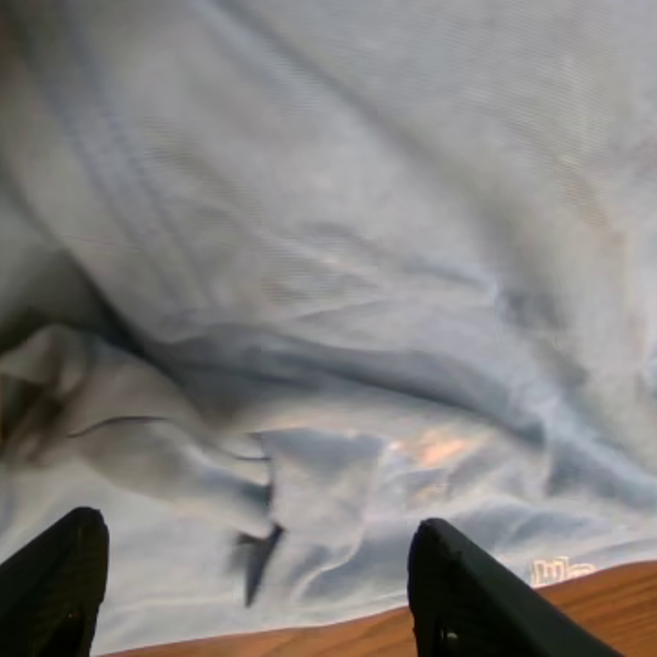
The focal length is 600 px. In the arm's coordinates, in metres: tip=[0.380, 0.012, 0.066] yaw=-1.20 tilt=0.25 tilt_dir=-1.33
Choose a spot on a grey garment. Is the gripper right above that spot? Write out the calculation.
Grey garment: pixel (446, 227)
Where the gripper would land: (192, 328)
Gap right in the image: about 0.071 m
Gap up in the image: about 0.023 m
Image right, in the arm's axes = (cos(yaw), sin(yaw)) = (cos(-1.20), sin(-1.20)) = (0.362, -0.932)
Image up, in the arm's axes = (-sin(yaw), cos(yaw)) = (0.932, 0.362)
Move = gap right * image right + gap up * image up = 0.071 * (0.362, -0.932) + 0.023 * (0.932, 0.362) = (0.047, -0.058) m
Goal = tip + move = (0.380, 0.012) + (0.047, -0.058) = (0.427, -0.046) m
Length of the move = sqrt(0.047^2 + (-0.058)^2) = 0.075 m
Lined up (within 0.02 m)? 0.075 >= 0.02, so no
